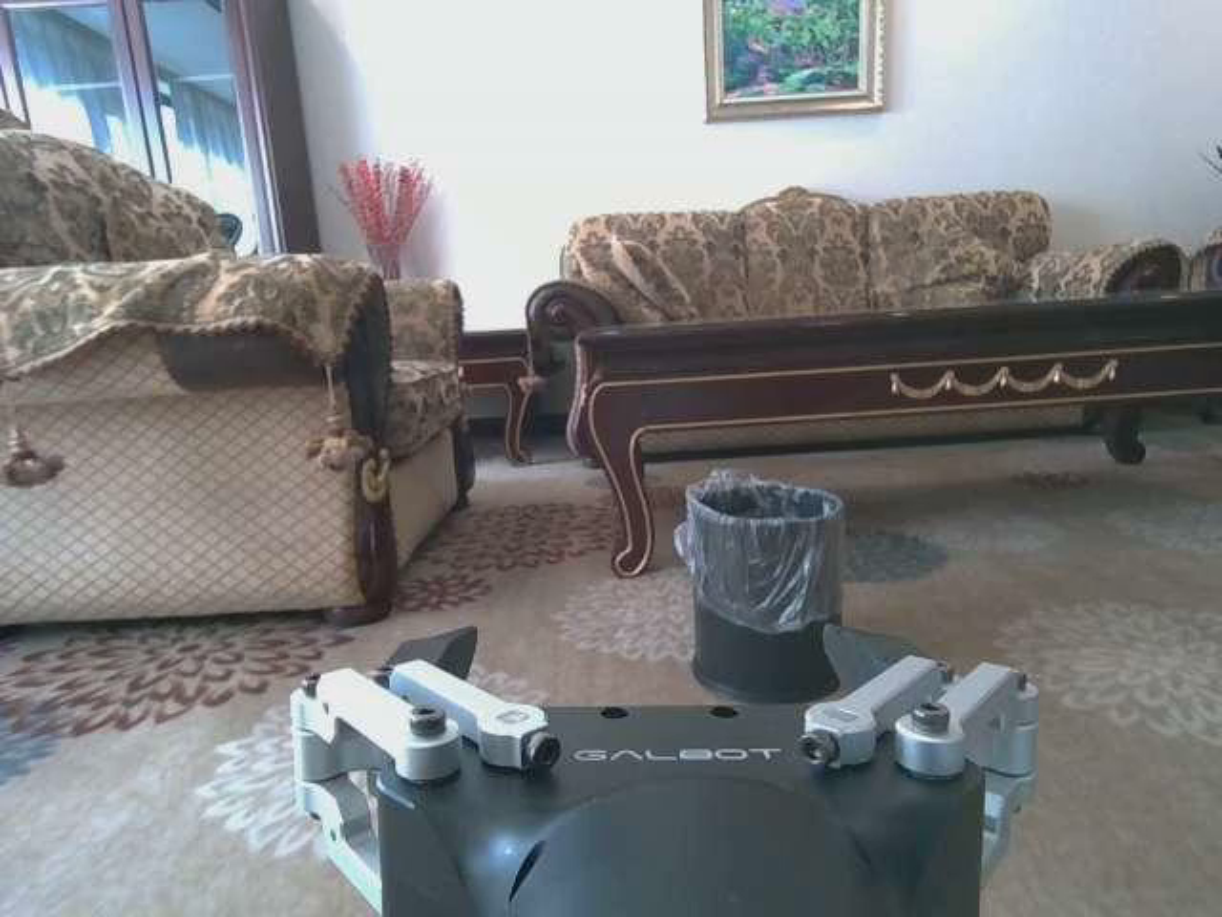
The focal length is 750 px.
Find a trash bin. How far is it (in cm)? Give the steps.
Position in the image: (760, 543)
Edge pixels: (694, 587), (841, 587)
Size in the image = 841 − 694 = 147 px
True size ≈ 19.7 cm
Depth = focal length × true size ÷ size in the image = 750 × 19.7 ÷ 147 = 100.5 cm
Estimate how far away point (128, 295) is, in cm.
110.5
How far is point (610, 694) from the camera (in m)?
1.08
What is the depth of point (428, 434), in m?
1.66
